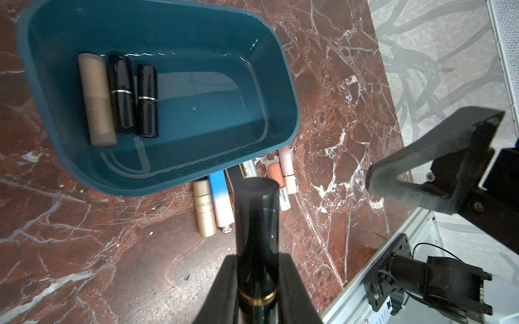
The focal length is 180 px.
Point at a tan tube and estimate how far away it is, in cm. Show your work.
Pixel: (92, 70)
Endpoints: (90, 53), (104, 145)
Size in the image = √((104 - 90)² + (145 - 53)²) = 93 px
Physical size ≈ 8.6 cm
Depth = focal length × physical size / size in the image = 180 × 8.6 / 93 = 16.6 cm
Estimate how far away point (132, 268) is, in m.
0.193
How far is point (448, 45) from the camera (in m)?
0.479
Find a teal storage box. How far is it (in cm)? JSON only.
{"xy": [213, 50], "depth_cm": 25.7}
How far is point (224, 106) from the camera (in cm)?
26.4
